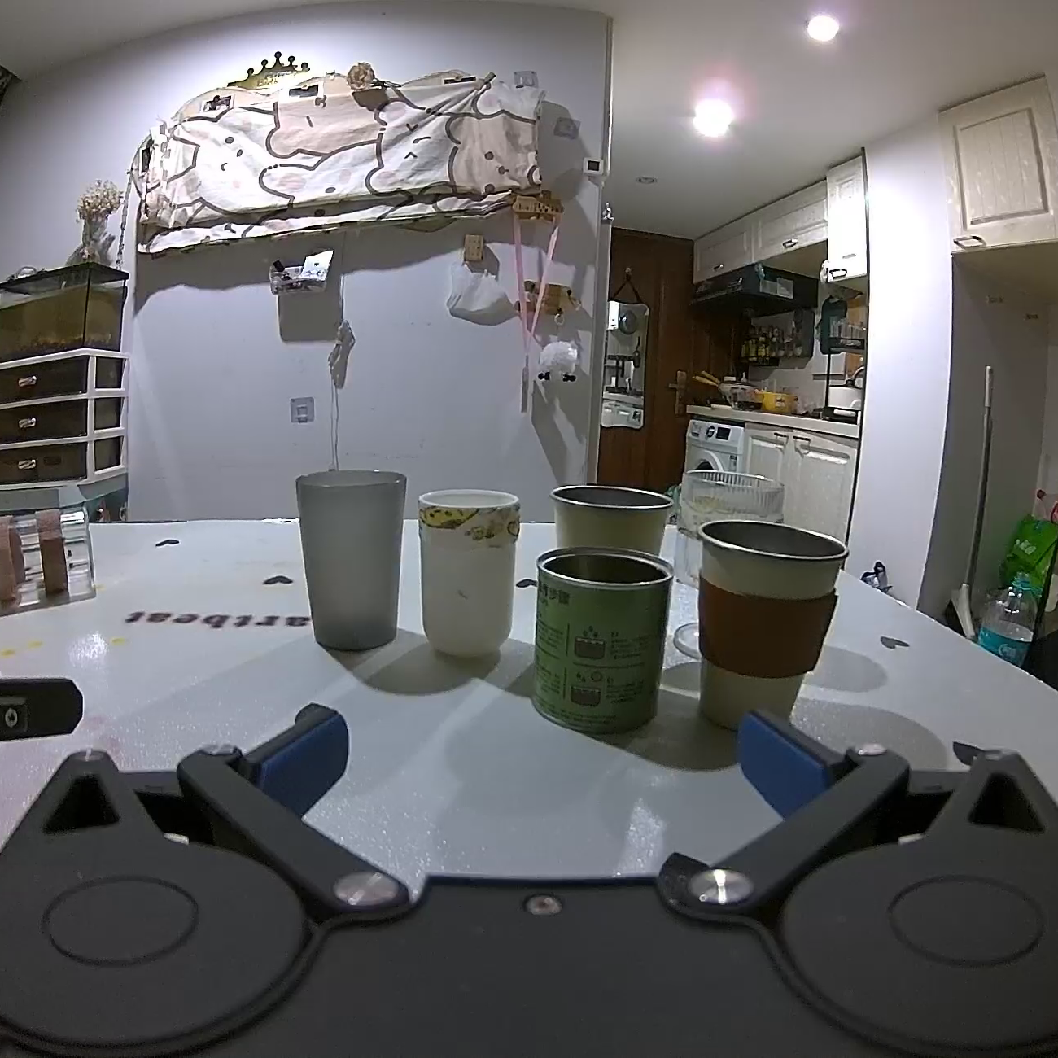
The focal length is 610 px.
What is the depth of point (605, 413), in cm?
347.0
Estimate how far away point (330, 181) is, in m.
1.086
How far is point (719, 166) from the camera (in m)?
2.090
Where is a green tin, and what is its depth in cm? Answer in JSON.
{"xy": [602, 641], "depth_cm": 29.9}
